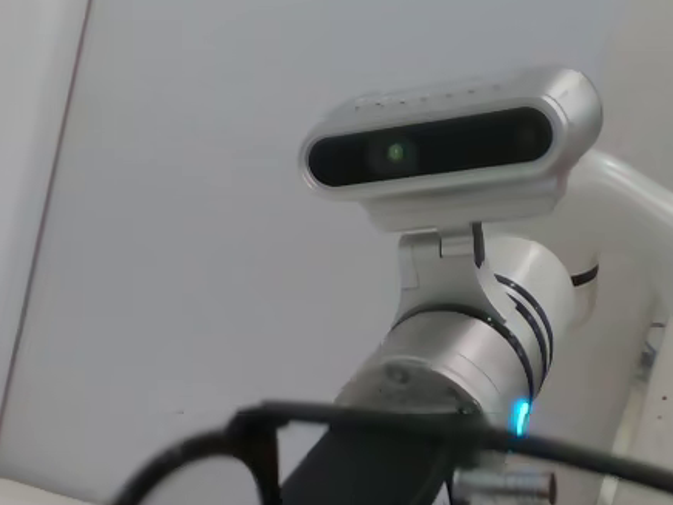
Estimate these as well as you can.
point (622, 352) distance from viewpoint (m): 1.630
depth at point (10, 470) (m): 0.763
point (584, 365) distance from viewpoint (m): 1.637
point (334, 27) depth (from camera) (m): 0.719
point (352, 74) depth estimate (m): 0.718
